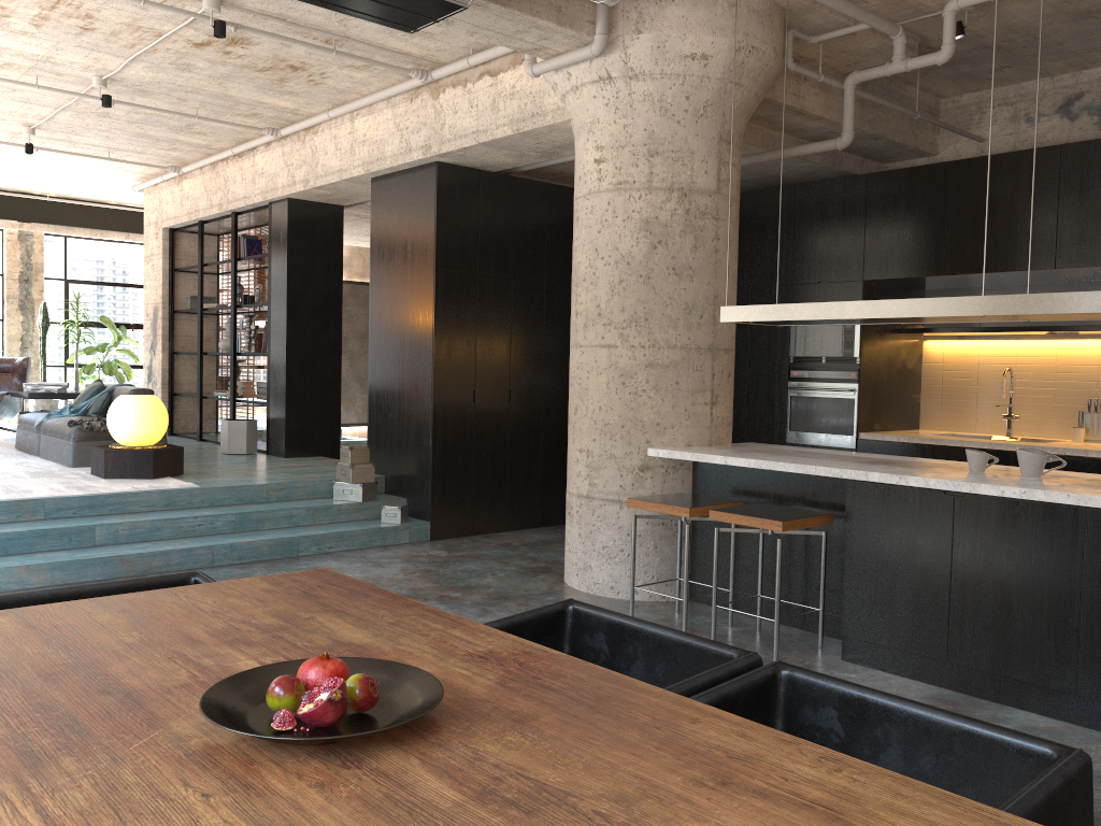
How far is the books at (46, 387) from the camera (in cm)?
1012.6
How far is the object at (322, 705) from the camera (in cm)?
170.3
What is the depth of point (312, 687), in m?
1.720
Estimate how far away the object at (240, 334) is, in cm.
1128.0
